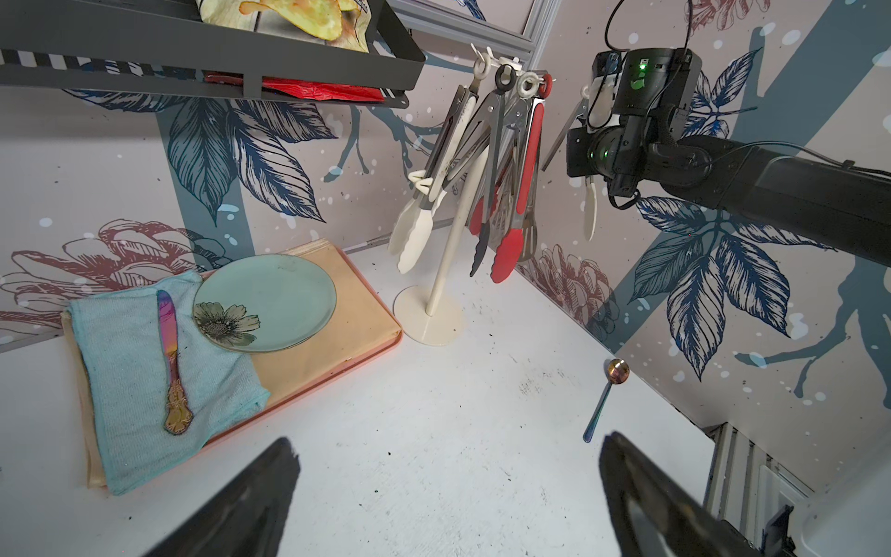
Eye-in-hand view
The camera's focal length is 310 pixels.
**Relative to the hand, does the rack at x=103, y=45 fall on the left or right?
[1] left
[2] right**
1

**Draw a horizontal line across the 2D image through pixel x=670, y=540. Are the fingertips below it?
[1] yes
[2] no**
2

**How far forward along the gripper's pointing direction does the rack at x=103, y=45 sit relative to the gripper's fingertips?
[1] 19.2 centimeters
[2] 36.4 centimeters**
1

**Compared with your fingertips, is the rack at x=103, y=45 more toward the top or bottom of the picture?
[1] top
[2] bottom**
1

